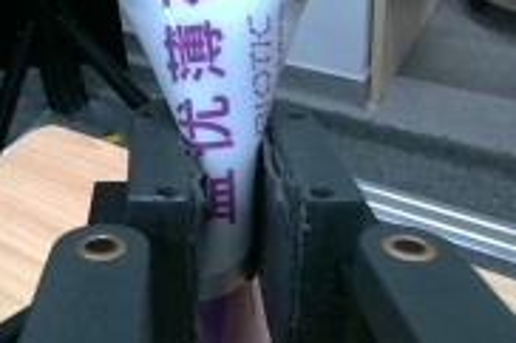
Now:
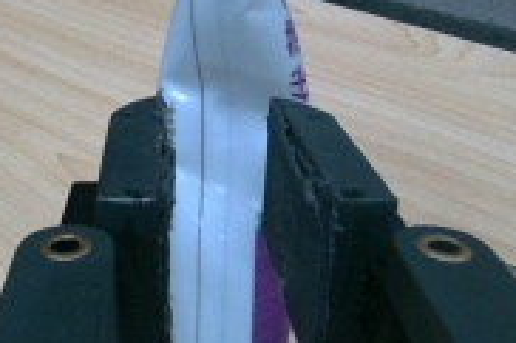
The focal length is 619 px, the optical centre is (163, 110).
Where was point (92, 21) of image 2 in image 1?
[60, 205]
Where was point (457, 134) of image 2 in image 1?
hidden
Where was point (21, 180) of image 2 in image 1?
out of view
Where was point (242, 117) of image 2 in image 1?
out of view
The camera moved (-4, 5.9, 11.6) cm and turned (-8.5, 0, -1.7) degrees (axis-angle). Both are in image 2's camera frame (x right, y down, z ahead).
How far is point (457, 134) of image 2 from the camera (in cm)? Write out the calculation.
Match in image 1: hidden, so can't triangulate
Estimated depth ≈ 29.9 cm
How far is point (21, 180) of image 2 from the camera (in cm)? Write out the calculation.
Match in image 1: out of view, so can't triangulate
Estimated depth ≈ 31.0 cm
